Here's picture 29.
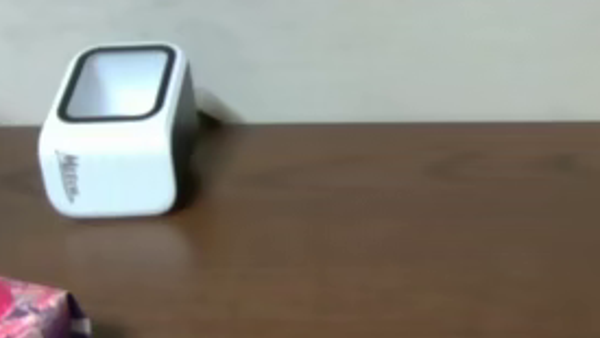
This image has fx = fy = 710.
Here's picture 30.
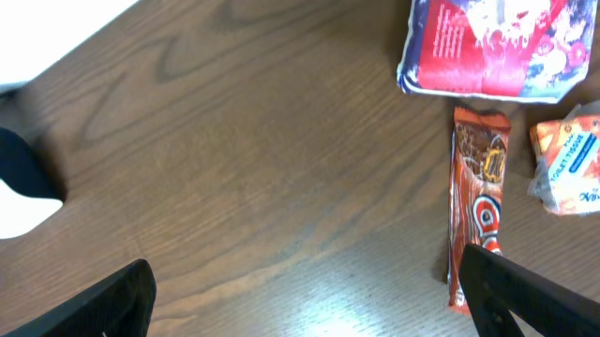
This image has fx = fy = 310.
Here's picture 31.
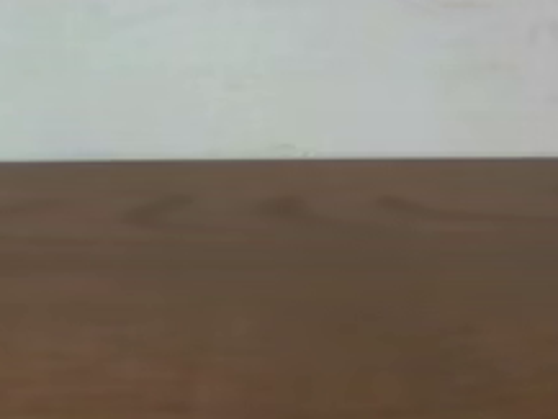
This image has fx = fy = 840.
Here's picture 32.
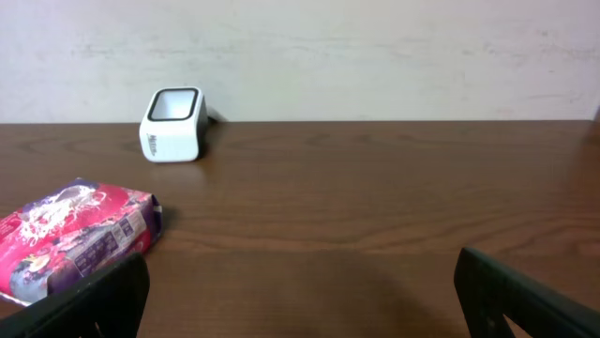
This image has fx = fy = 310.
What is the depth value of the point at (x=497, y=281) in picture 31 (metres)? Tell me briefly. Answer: Close to 0.493m.
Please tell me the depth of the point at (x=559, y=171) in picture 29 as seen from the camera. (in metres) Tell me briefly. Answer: Somewhere near 0.510m.
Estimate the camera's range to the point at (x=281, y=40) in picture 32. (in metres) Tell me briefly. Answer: It's about 0.528m away.
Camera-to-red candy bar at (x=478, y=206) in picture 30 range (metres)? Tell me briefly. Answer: 0.260m or so.
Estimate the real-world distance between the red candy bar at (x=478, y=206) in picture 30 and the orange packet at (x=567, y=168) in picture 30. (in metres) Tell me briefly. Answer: About 0.068m.
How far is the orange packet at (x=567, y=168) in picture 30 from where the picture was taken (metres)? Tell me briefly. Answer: The orange packet at (x=567, y=168) in picture 30 sits about 0.233m away.
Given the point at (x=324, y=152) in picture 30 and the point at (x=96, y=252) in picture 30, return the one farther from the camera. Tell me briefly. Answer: The more distant is the point at (x=96, y=252) in picture 30.
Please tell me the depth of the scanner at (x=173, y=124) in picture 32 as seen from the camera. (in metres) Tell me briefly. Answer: The camera is 0.456m from the scanner at (x=173, y=124) in picture 32.
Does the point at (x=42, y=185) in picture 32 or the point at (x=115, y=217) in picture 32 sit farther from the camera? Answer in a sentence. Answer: The point at (x=42, y=185) in picture 32 is the more distant one.
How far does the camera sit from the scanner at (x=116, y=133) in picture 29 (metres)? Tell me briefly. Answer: Looks like 0.482m.
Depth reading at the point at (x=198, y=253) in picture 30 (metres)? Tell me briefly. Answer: Depth: 0.332m.
